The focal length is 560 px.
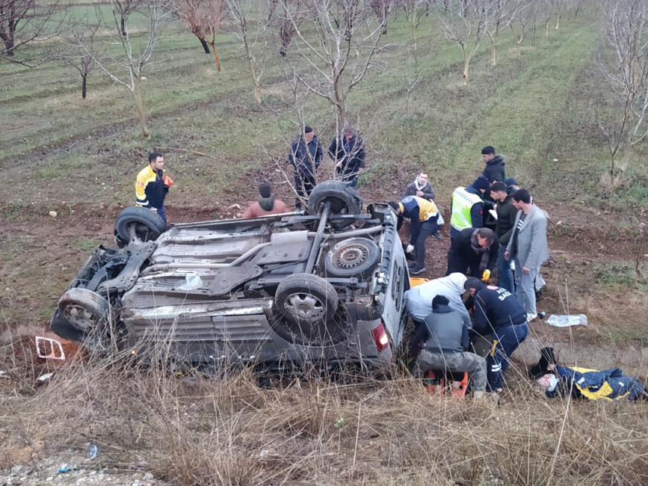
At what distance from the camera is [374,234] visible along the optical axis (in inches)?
207

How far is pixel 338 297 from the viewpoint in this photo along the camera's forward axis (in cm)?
432

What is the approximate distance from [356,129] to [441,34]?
2022 centimetres

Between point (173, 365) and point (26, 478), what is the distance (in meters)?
1.30

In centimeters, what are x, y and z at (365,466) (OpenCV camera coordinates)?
(23, 124, 310)

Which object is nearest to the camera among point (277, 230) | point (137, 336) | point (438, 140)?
point (137, 336)

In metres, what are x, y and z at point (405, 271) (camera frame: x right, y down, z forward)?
(0.78, 0.27, 5.31)

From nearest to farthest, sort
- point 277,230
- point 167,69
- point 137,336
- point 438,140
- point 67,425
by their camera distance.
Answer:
point 67,425
point 137,336
point 277,230
point 438,140
point 167,69

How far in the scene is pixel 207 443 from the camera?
328 centimetres

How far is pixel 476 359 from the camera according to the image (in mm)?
4484

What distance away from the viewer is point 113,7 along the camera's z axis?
13.8m

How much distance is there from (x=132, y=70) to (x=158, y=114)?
10.4 feet

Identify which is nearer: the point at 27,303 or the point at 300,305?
the point at 300,305

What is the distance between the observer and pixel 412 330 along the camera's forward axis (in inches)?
212

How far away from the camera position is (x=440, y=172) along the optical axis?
10.7 m

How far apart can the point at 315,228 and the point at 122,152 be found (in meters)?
8.51

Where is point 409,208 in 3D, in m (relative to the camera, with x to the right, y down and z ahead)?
(1.03, -0.41, 6.75)

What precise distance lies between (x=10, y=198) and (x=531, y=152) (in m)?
10.3

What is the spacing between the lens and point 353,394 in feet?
14.0

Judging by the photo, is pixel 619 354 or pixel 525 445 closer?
pixel 525 445

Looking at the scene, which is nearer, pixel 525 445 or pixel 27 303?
pixel 525 445

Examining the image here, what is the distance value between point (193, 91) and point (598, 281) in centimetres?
1619

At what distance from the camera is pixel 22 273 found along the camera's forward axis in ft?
24.8
